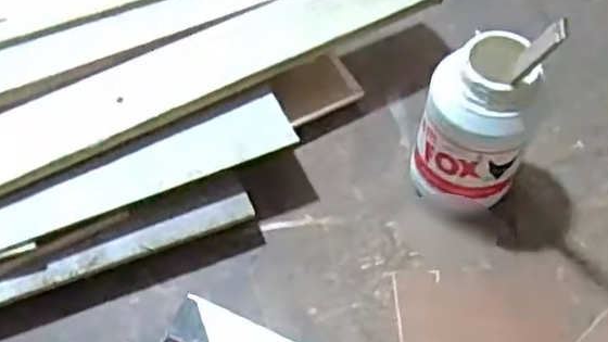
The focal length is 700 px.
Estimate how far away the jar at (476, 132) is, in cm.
61.9
